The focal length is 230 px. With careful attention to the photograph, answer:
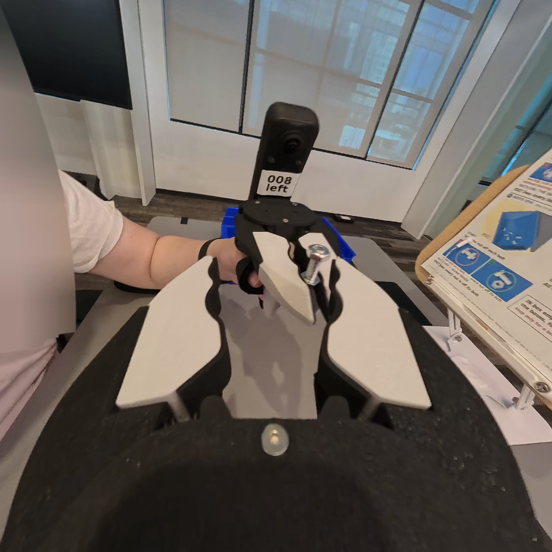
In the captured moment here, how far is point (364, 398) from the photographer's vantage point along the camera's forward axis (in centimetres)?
6.2

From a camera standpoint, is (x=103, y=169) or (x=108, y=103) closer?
(x=108, y=103)

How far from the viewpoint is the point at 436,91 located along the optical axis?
2.59 metres

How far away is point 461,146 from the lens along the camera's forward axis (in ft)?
8.74

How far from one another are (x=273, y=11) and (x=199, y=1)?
0.62m

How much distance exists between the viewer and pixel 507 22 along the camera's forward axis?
7.374 ft

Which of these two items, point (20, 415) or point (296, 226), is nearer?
point (296, 226)

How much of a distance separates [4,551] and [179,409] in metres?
0.03

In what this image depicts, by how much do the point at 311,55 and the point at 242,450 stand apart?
3.11 metres

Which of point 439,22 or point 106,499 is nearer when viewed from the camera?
point 106,499

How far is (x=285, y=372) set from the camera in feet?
1.23

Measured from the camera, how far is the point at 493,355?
57.7cm

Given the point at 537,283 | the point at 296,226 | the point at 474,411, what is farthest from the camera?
the point at 537,283

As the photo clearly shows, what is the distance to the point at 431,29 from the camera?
227.3 cm

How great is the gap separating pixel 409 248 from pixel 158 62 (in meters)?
3.18

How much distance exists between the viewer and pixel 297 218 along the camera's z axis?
0.22 meters

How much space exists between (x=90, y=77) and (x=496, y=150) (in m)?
3.72

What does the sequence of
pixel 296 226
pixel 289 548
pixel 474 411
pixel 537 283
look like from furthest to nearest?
pixel 537 283 > pixel 296 226 > pixel 474 411 > pixel 289 548

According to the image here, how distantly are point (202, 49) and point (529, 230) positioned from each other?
284.8 cm

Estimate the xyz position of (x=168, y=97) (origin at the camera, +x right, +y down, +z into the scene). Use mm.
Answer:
(-1018, -1691, 2229)

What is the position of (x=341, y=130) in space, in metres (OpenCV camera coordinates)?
(0.748, -1.665, 2.693)

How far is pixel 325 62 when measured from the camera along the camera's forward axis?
2.31 meters

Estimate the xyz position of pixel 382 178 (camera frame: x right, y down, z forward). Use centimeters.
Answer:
(137.3, -125.9, 303.2)
